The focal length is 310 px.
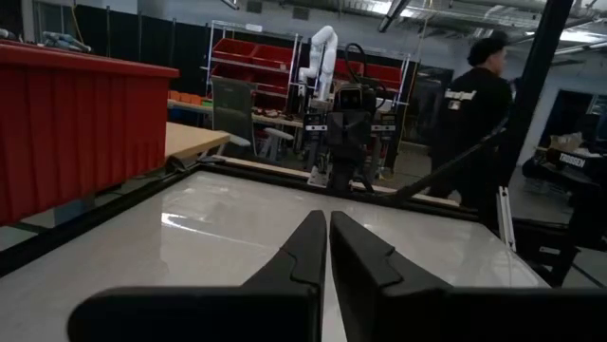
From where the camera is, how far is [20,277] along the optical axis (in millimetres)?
327

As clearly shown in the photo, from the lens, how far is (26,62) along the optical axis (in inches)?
12.82

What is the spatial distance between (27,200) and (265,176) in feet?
1.584

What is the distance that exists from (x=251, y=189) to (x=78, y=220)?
340 mm

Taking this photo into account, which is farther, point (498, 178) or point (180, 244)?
point (498, 178)

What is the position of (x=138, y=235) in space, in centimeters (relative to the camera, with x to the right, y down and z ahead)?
(-24.4, 8.9, 44.5)

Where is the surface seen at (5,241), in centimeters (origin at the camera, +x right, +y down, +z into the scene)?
(-36.1, 8.1, 36.5)

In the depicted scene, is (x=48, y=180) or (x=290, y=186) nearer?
(x=48, y=180)

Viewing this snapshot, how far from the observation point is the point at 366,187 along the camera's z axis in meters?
0.781

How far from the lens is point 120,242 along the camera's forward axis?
0.419 m

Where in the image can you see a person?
[470, 123]

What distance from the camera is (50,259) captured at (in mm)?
362

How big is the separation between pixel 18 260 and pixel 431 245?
615 mm

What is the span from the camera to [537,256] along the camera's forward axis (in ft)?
2.423

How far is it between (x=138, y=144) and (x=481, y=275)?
64.1 centimetres

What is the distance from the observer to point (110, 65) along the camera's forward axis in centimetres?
44.0

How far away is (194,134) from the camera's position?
1.077m

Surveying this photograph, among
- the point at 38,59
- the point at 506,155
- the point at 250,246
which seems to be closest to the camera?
the point at 38,59
